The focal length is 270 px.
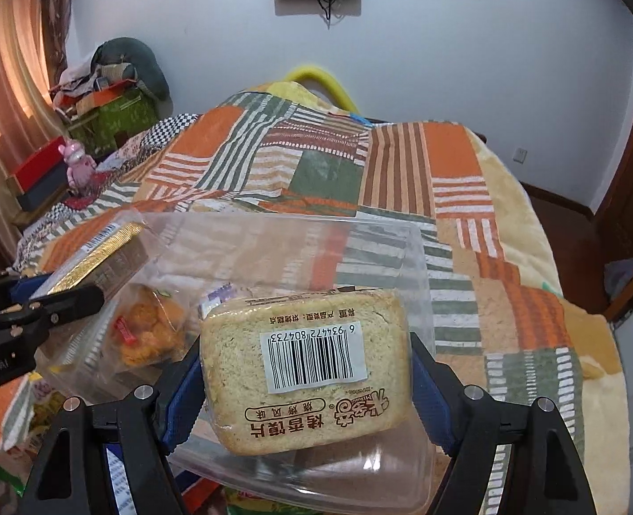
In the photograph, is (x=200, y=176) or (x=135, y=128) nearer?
(x=200, y=176)

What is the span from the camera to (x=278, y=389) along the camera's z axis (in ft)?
0.273

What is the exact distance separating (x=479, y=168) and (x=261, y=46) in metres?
1.283

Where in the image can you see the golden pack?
[101, 251]

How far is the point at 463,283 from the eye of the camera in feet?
0.711

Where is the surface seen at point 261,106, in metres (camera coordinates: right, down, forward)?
(-0.132, -0.372, 0.596)

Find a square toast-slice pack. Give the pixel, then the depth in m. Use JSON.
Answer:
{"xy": [306, 369], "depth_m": 0.086}

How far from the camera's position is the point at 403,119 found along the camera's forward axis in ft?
4.278

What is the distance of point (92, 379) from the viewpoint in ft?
0.539

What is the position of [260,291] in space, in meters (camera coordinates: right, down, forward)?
(-0.047, 0.029, 0.229)

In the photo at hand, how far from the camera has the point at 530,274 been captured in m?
0.290

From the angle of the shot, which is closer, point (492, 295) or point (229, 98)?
point (492, 295)

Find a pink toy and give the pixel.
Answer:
[77, 162]

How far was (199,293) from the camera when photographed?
0.228m

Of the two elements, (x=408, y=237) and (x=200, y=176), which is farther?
(x=200, y=176)

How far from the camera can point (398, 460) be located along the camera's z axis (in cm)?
12.3

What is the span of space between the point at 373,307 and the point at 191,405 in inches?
2.84

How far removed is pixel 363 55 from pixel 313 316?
143.9cm

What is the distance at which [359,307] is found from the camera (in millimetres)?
93

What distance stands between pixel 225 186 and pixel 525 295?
0.458 m

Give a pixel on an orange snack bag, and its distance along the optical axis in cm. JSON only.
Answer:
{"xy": [148, 327], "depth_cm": 15.9}
